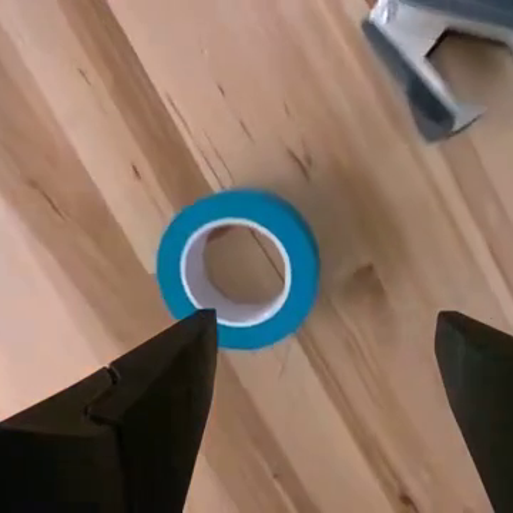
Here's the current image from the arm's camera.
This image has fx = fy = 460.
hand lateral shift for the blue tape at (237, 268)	Left: 0.033 m
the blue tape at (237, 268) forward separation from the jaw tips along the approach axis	0.091 m
